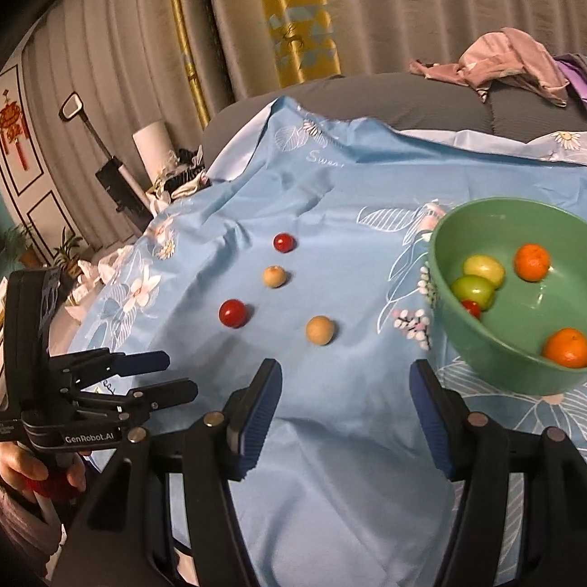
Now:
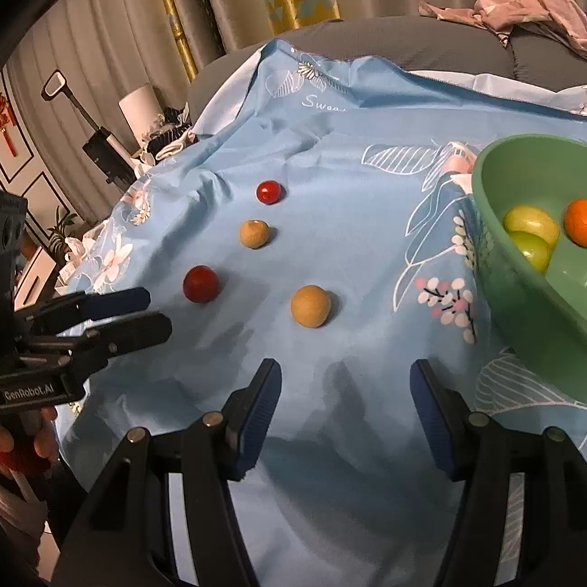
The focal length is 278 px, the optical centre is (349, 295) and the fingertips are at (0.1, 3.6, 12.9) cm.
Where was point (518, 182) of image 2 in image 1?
[475, 237]
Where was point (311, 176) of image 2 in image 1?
[317, 231]
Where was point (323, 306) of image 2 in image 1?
[329, 330]
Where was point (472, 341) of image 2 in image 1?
[427, 349]
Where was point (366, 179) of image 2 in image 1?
[360, 235]
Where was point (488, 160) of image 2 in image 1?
[444, 226]
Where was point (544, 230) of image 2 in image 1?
[491, 273]
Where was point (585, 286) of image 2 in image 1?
[529, 312]
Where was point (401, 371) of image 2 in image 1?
[382, 372]
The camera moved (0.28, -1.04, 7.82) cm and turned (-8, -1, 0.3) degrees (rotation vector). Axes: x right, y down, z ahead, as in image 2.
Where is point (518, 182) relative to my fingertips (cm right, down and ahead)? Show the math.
In image 1: (475, 237)
Lens distortion: too large to triangulate
Depth ~ 17.3 cm
Right of the camera ~ 13.2 cm
Down from the camera ~ -8.8 cm
Offset = (right, down, depth) - fingertips = (13.2, -8.8, 17.3) - (0.1, 3.6, 12.9) = (13.1, -12.4, 4.4) cm
Between the fingers? no
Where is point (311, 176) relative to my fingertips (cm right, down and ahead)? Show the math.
In image 1: (317, 231)
Lens distortion: too large to triangulate
Depth ~ 27.3 cm
Right of the camera ~ -4.0 cm
Down from the camera ~ -12.7 cm
Offset = (right, down, depth) - fingertips = (-4.0, -12.7, 27.3) - (0.1, 3.6, 12.9) = (-4.1, -16.3, 14.4) cm
Between the fingers? no
